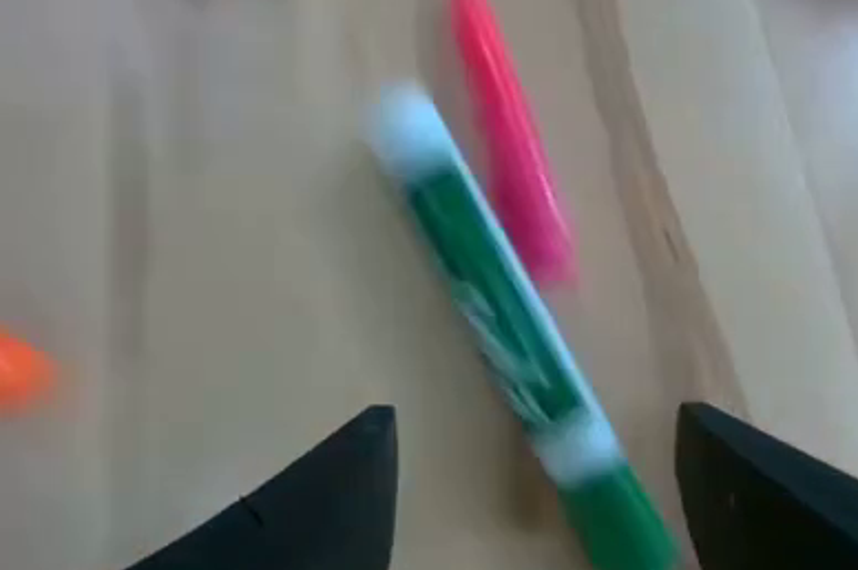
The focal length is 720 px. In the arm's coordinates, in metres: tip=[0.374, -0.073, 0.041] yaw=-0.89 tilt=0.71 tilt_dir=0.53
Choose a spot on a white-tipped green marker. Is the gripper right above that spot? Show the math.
White-tipped green marker: at (520, 361)
Where the gripper would land: (500, 482)
Error right in the picture ≈ 0.002 m
Error up in the picture ≈ 0.024 m
Picture right, in the arm's axes = (cos(yaw), sin(yaw)) = (cos(-0.89), sin(-0.89)) = (0.629, -0.777)
Picture up, in the arm's axes = (-sin(yaw), cos(yaw)) = (0.777, 0.629)
Move = error right × picture right + error up × picture up = 0.002 × (0.629, -0.777) + 0.024 × (0.777, 0.629) = (0.020, 0.014) m
New position = tip + move = (0.374, -0.073) + (0.020, 0.014) = (0.394, -0.059) m
Length of the move = √(0.020² + 0.014²) = 0.024 m
Lined up (within 0.02 m)? 0.024 ≥ 0.02, so no
